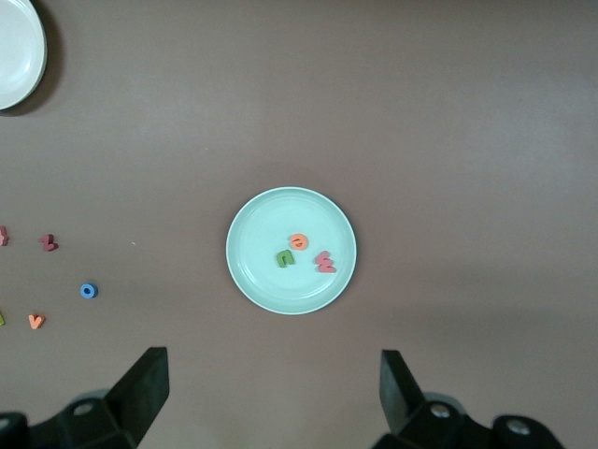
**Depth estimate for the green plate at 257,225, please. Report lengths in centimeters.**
It's roughly 56.5 cm from the lens.

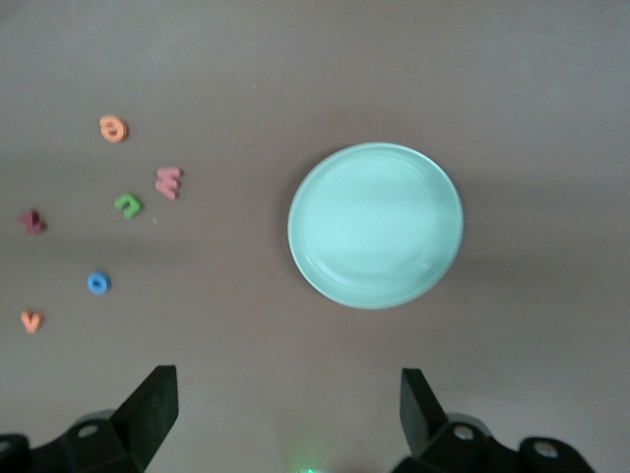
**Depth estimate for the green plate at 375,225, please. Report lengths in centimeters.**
It's roughly 45.3 cm from the lens.

